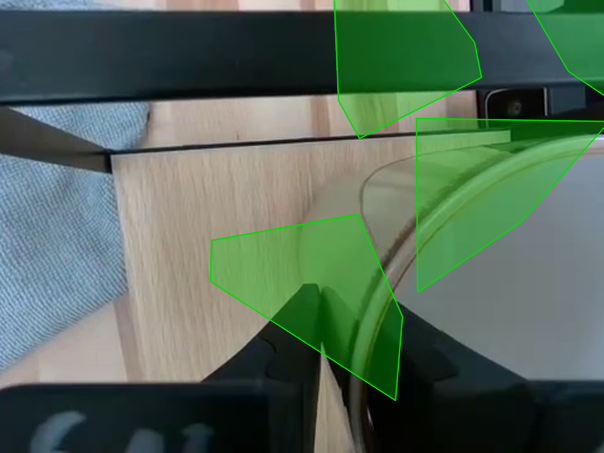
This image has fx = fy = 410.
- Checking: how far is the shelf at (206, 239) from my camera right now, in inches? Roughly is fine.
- ~7 in
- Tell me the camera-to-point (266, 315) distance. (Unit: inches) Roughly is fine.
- ~8 in
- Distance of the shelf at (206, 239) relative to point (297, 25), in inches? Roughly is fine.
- ~6 in
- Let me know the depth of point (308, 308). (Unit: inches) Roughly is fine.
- ~3 in
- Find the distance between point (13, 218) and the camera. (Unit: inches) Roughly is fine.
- ~8 in
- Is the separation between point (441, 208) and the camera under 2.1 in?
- no
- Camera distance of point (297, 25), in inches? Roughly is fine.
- ~2 in
